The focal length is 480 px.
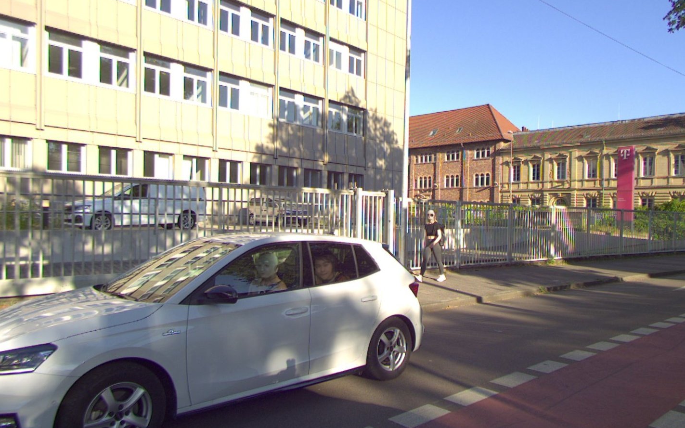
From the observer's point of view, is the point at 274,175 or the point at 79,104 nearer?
the point at 79,104

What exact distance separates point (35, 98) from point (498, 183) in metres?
51.8

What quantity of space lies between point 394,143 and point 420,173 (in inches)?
1121

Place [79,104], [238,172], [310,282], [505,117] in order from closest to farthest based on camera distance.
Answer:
1. [310,282]
2. [79,104]
3. [238,172]
4. [505,117]

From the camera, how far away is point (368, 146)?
3983cm

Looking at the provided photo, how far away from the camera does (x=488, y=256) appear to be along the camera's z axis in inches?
669

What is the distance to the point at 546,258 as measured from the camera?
16.1m

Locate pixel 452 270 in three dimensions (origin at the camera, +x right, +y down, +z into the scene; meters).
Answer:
(2.98, 1.47, 12.92)

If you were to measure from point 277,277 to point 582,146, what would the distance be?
5782cm

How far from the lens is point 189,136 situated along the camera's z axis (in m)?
28.4

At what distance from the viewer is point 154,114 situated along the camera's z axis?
26990mm

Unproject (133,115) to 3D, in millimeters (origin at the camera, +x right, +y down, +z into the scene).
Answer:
(-11419, -5170, 26169)

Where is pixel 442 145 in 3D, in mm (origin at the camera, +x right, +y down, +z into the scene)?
(14063, -9323, 67483)

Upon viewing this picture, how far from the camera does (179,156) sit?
28.0 meters

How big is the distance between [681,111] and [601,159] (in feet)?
30.5

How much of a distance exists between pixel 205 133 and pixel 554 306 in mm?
24645

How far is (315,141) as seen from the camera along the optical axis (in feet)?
117

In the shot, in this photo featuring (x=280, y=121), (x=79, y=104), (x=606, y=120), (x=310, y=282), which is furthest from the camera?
(x=606, y=120)

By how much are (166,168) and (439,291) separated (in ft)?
73.7

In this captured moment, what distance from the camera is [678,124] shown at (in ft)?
160

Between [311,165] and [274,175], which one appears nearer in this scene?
[274,175]

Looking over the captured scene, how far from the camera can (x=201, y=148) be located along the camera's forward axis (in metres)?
29.0
